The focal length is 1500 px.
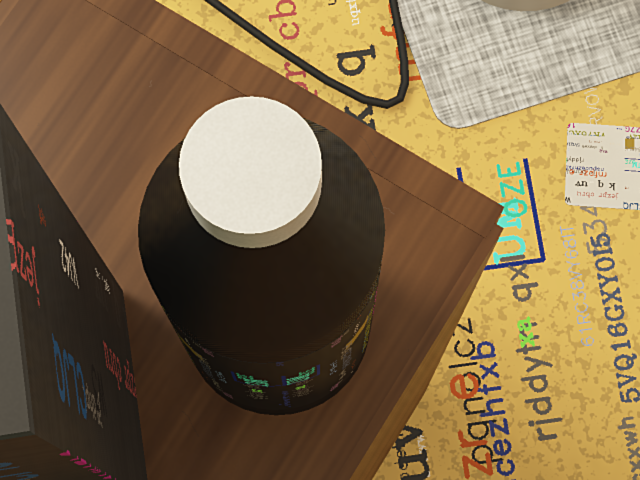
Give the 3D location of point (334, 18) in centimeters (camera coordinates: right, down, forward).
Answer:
(0.9, -14.3, 96.9)

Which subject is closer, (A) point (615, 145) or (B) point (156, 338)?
(B) point (156, 338)

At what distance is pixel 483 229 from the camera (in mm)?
503

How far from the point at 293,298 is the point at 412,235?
15.9cm

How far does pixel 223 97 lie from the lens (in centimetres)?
51.5

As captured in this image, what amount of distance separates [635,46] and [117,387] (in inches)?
23.85

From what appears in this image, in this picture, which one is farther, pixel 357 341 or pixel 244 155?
pixel 357 341

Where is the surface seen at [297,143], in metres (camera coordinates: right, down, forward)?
(-0.005, -0.020, 0.317)

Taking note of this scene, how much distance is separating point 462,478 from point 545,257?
0.480 ft

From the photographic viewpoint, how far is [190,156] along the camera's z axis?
316mm

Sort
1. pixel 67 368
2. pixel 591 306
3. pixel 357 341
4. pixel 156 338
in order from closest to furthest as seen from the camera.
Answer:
pixel 67 368
pixel 357 341
pixel 156 338
pixel 591 306

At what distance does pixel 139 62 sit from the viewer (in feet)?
1.699

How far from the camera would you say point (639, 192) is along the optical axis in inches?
37.00

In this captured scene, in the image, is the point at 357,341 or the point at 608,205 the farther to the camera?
the point at 608,205

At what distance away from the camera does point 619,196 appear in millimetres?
939

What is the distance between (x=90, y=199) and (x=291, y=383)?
0.401 feet

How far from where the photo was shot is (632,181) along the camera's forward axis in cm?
94.2

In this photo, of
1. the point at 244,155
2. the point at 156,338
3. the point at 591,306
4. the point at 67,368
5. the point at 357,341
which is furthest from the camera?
the point at 591,306

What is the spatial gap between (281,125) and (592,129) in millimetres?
659

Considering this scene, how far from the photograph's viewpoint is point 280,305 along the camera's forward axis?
1.148 ft

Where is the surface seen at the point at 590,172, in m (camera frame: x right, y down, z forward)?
(0.170, -0.042, 0.943)

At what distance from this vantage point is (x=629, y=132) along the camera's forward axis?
3.114 feet

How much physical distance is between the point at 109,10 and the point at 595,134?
494 mm
